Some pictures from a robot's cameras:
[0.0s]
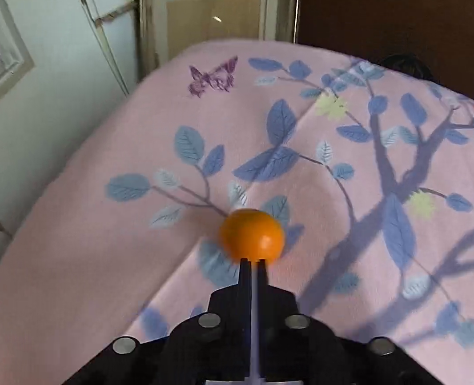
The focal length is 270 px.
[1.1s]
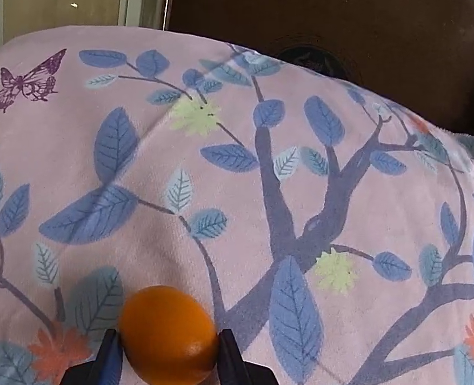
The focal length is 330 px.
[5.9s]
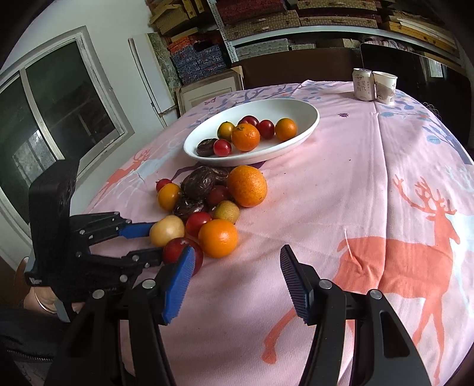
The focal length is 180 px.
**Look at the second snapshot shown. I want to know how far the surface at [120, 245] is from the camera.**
14.2 centimeters

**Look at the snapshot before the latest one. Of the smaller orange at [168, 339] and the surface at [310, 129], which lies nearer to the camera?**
The smaller orange at [168, 339]

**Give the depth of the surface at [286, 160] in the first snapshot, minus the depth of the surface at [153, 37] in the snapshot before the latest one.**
-5.0 centimeters

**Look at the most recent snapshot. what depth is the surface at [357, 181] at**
18.3 centimeters

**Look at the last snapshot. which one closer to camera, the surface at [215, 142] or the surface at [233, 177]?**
The surface at [233, 177]

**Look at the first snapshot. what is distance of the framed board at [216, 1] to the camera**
75.6 centimeters

